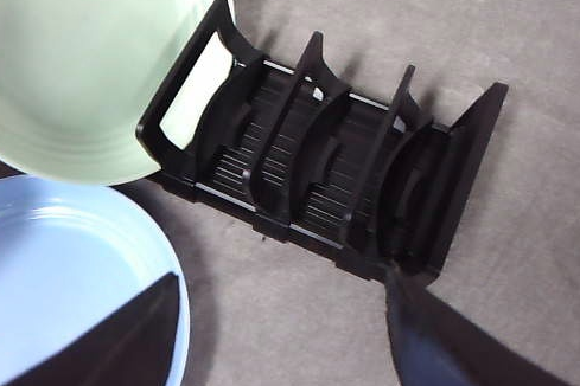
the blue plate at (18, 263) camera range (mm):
345
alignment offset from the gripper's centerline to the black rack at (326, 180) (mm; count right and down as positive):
(31, 68)
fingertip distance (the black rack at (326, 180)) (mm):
233
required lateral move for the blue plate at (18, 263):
left
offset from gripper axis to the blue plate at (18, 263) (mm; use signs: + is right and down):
(-168, 114)
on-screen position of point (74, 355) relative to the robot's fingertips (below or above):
below
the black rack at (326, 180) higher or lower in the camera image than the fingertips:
higher
